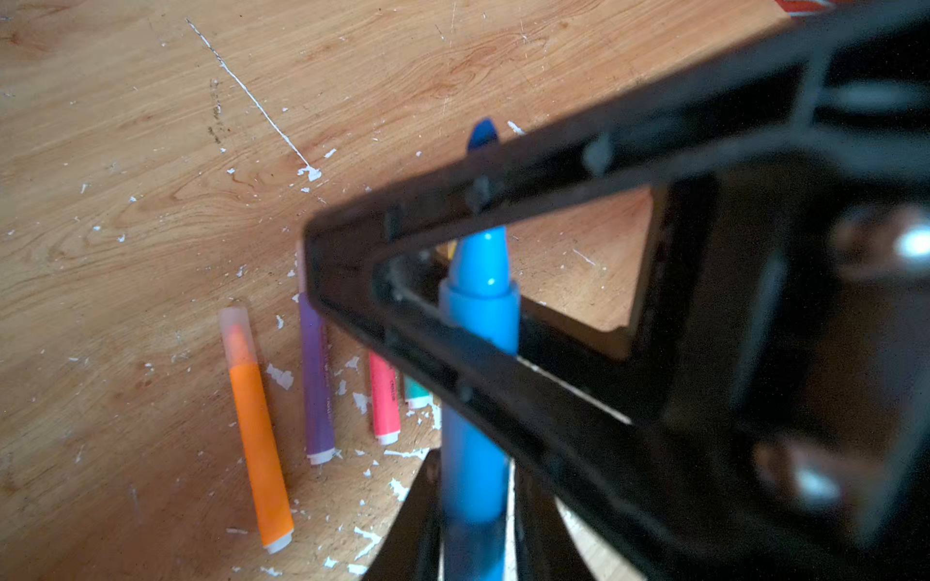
Is the purple pen at (317, 402) inside a full-height crop that spans from the image's left edge to the gripper?
Options: yes | no
yes
Would the orange pen at (269, 493) sit on the left once the photo is rotated through 180 degrees?
Options: no | yes
no
Which of the blue pen at (470, 456) or the orange pen at (269, 493) would a right-to-left scan of the image pass over first?
Options: the orange pen | the blue pen
the blue pen
If you reflected this image in a mirror held along its side edge, would the reflection show the purple pen at (317, 402) to the left or right of the blue pen at (470, 456)?
Options: left | right
right
